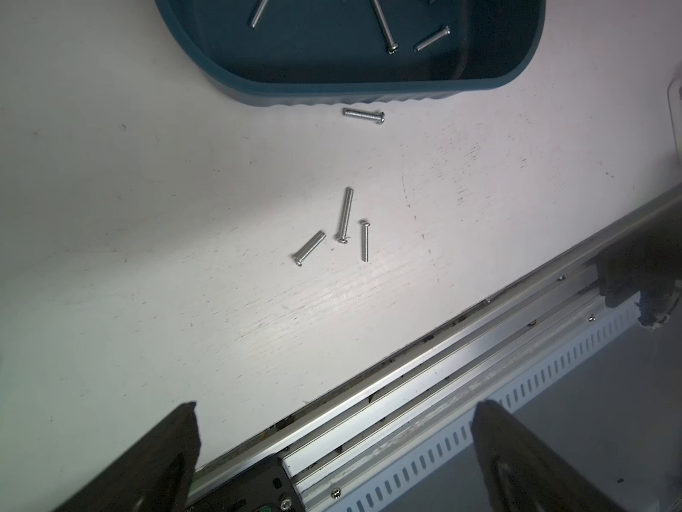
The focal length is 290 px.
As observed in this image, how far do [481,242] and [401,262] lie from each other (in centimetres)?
9.2

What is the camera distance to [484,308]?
307 millimetres

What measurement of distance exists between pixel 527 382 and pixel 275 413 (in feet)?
0.959

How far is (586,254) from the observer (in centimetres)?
34.3

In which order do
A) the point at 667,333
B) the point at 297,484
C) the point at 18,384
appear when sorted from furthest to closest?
1. the point at 667,333
2. the point at 297,484
3. the point at 18,384

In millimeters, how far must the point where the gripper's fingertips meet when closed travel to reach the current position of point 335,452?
225

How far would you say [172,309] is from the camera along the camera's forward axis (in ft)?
0.699

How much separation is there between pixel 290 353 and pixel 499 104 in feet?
0.955

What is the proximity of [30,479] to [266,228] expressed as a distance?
231mm

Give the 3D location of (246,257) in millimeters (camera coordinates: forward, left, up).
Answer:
(224, 74, -1)

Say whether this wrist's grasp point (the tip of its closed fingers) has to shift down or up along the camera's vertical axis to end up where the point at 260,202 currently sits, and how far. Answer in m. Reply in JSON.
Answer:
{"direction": "up", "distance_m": 0.088}

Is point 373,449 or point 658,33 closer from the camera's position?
point 373,449

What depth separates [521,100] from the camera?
282 millimetres

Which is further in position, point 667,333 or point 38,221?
point 667,333

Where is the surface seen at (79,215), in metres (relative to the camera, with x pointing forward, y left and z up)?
(0.187, 0.171, 0.025)

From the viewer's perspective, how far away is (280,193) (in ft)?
0.736

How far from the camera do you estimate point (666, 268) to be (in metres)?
0.363

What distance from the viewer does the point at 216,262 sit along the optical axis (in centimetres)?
21.7

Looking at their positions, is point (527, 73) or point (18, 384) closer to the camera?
point (18, 384)

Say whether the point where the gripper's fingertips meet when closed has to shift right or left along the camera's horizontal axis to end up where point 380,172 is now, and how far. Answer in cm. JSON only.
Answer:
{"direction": "right", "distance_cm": 3.4}

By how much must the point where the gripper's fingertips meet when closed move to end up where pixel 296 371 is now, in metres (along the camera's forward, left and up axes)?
(0.156, 0.039, -0.045)

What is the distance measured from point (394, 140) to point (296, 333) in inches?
6.93

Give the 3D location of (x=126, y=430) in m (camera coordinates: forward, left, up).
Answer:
(0.215, 0.161, -0.122)

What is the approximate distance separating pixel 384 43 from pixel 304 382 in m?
0.275

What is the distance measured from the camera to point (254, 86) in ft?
0.485

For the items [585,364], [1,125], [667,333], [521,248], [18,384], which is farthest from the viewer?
[667,333]

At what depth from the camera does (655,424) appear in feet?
1.450
